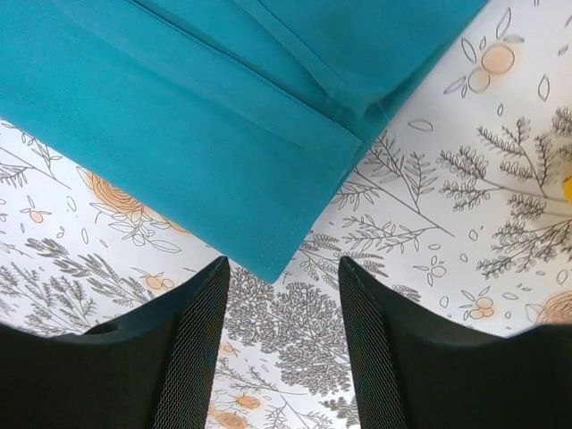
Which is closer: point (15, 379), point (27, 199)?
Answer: point (15, 379)
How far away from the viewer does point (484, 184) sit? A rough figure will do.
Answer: 174 millimetres
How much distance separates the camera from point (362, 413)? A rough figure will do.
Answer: 102 millimetres
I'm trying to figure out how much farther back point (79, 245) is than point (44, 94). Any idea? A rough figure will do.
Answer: 59 millimetres
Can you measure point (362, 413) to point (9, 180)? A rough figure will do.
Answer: 247 millimetres
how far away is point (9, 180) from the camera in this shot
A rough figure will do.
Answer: 223 millimetres
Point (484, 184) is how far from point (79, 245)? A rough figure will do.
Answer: 254 millimetres
